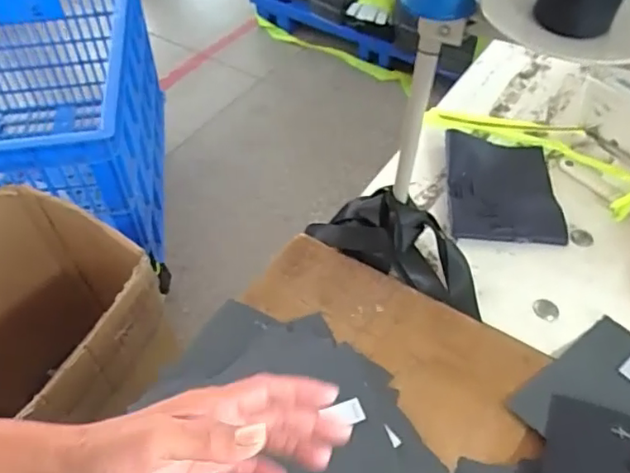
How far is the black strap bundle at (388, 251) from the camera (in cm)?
60.2
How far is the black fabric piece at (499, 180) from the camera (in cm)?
67.7
